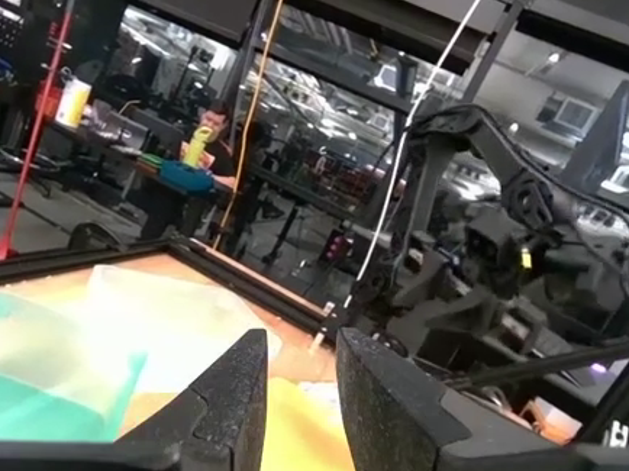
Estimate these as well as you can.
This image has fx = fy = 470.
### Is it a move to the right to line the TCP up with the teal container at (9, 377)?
No.

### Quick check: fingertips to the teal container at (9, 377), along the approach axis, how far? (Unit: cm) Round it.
22

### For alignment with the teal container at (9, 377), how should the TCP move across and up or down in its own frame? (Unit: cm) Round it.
left: 21, then down: 16

